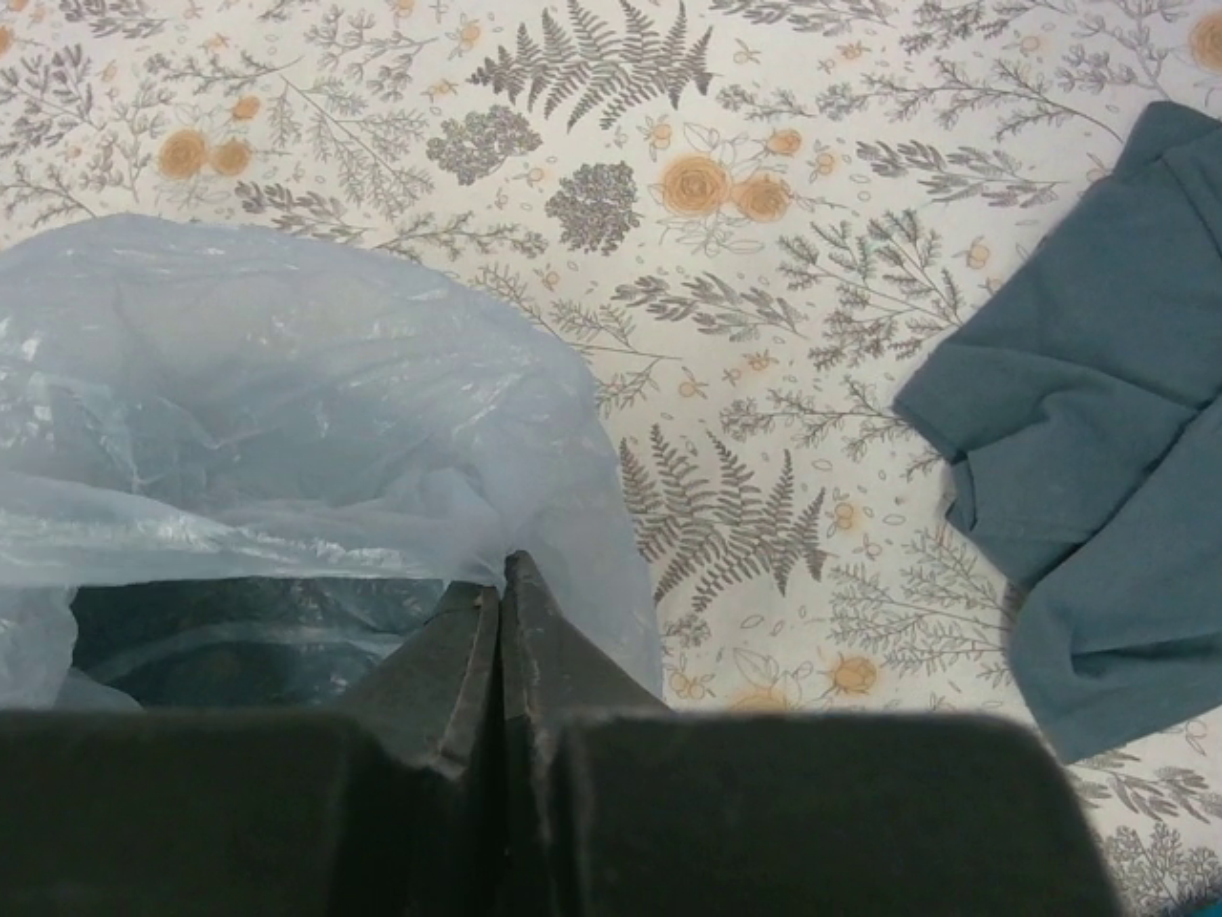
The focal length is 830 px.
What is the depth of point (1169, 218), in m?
0.41
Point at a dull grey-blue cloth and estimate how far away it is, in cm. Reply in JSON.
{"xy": [1140, 421], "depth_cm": 37.0}
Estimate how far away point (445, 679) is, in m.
0.09
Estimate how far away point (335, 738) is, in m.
0.03
